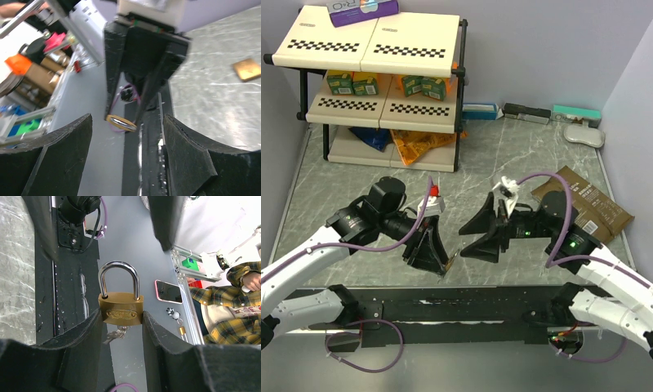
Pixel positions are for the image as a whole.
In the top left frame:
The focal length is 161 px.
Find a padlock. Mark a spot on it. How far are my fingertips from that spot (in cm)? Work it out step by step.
Where the fingertips would meet: pixel (127, 117), depth ≈ 14.9 cm
Padlock: pixel (121, 123), depth ≈ 20.0 cm
Ahead = object depth - fingertip depth = 20.0 - 14.9 = 5.1 cm
Right of the fingertips ≈ -1.0 cm
Down from the fingertips ≈ 1.4 cm
Straight-line distance = √(ahead² + right² + down²) = √(5.1² + (-1.0)² + 1.4²) = 5.4 cm
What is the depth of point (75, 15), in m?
0.411
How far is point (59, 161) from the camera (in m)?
0.083
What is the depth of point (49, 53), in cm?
127.7
